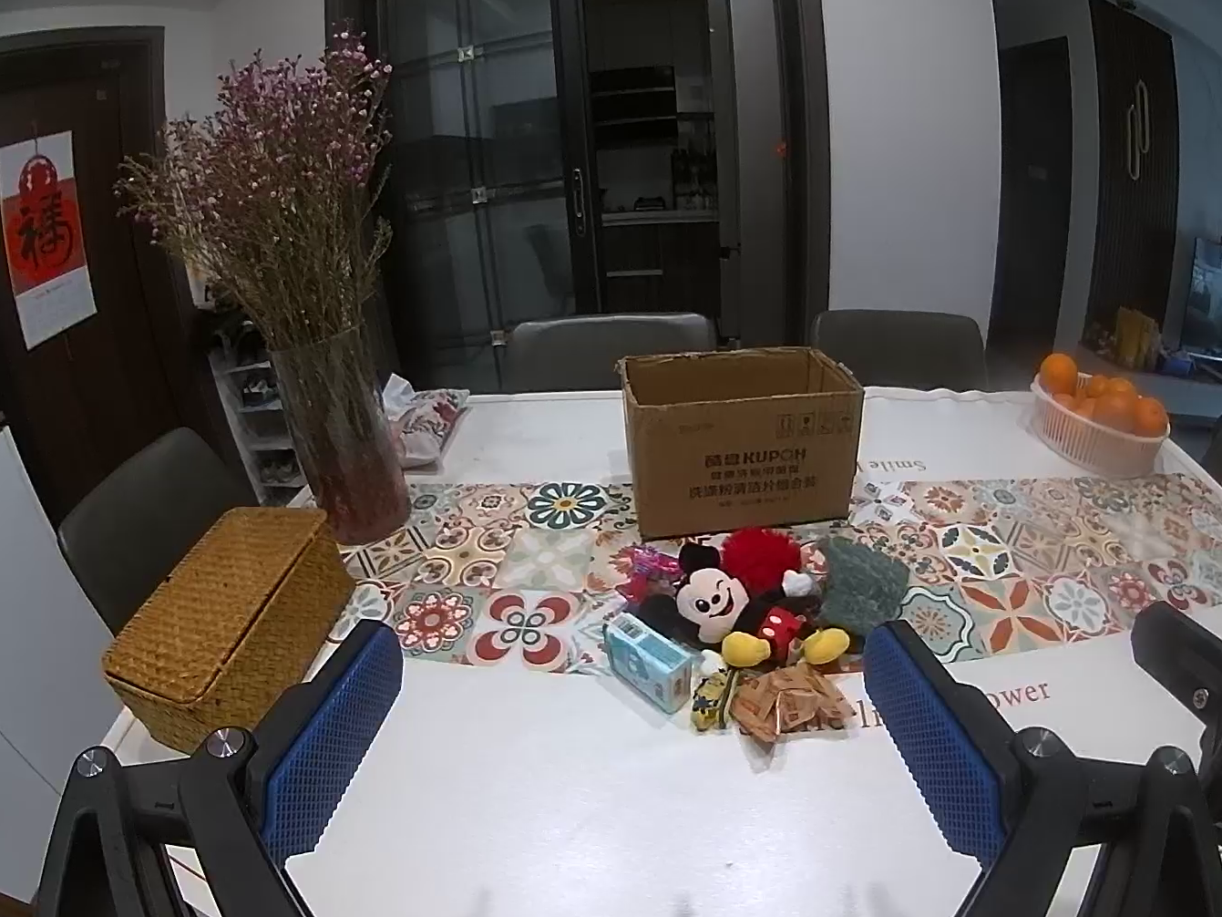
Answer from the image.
The woven lidded basket @ (225,626) is offset from the Mickey Mouse plush @ (731,608), in the camera's directions, by 41.4 cm left, 1.8 cm down and 7.8 cm back.
toward the woven lidded basket @ (225,626), the camera-relative depth direction for the open cardboard box @ (740,444): closer
In this shot, the vertical image direction of the open cardboard box @ (740,444) with respect to the Mickey Mouse plush is up.
For the red fluffy ball to get to the woven lidded basket @ (225,626), it must be dragged across the image to the left.
